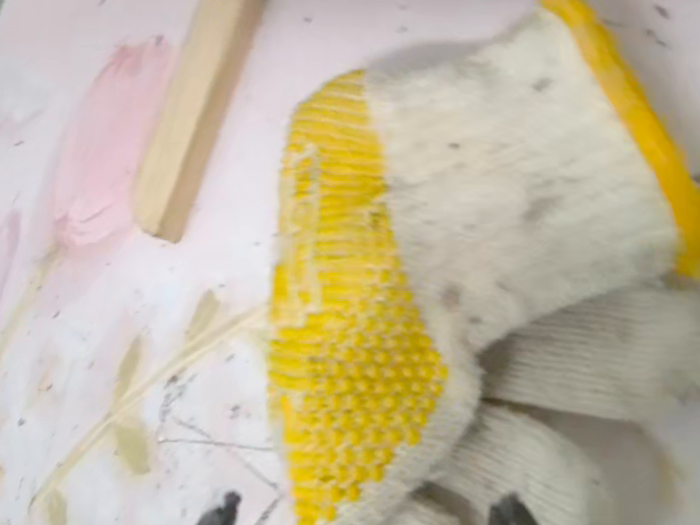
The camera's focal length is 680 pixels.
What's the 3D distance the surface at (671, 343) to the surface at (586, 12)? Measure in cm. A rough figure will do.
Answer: roughly 7 centimetres
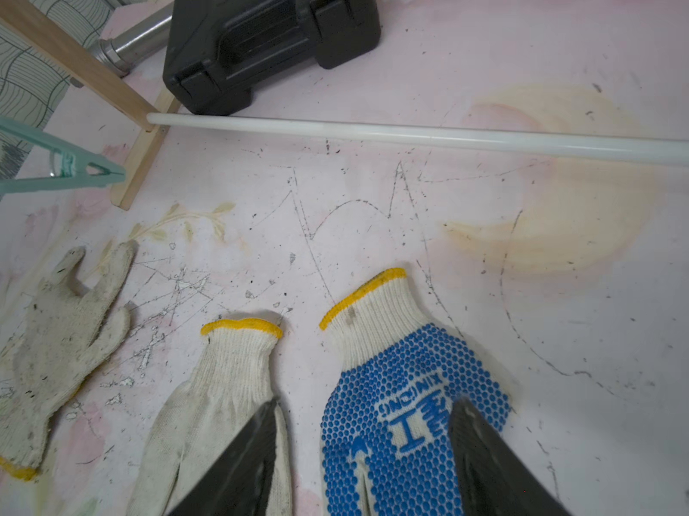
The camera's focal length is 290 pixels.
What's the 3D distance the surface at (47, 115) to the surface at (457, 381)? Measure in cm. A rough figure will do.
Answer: roughly 81 centimetres
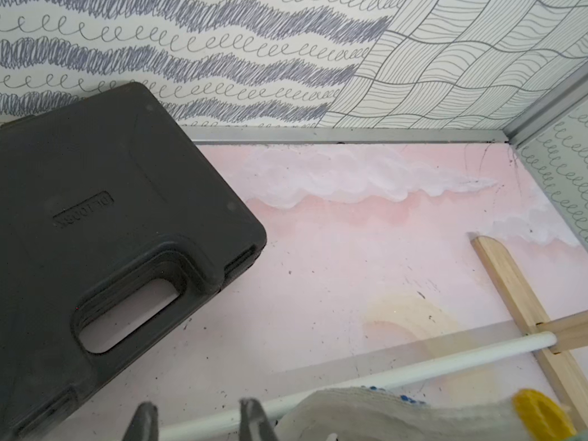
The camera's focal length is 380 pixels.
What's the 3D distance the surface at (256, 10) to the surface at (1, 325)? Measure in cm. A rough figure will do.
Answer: roughly 31 centimetres
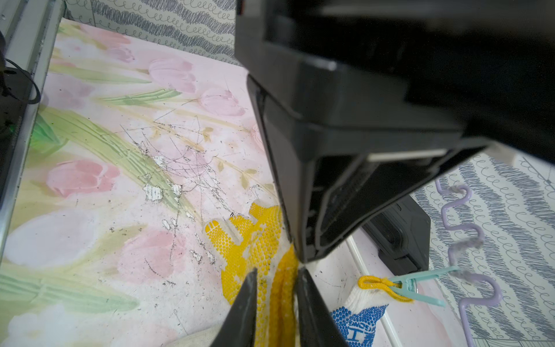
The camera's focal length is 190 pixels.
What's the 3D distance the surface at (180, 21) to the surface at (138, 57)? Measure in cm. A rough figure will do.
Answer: roughly 15 centimetres
